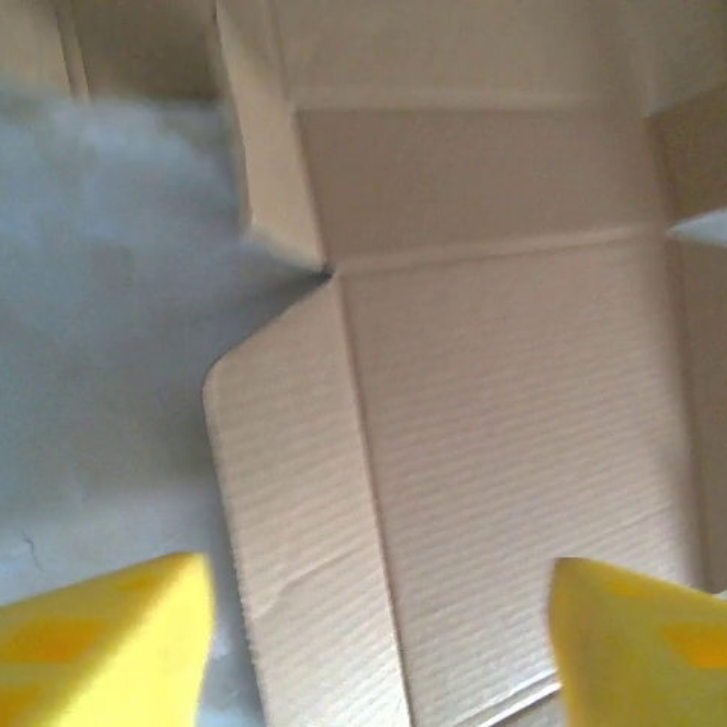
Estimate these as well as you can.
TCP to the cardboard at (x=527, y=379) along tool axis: 11 cm
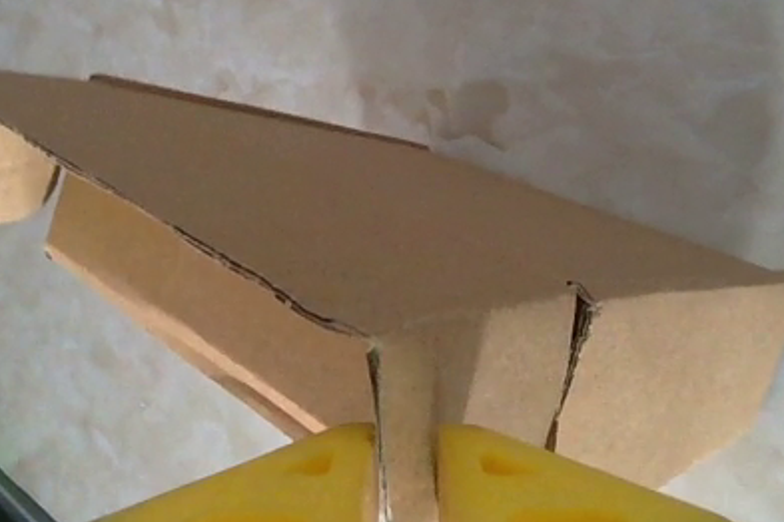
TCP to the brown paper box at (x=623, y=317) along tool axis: 4 cm
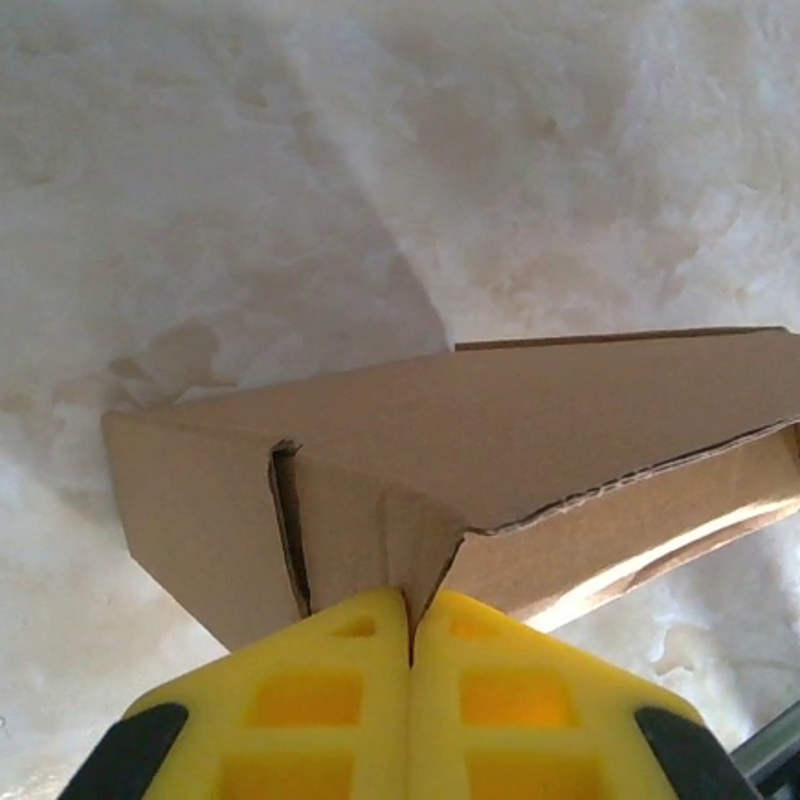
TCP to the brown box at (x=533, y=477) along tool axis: 1 cm
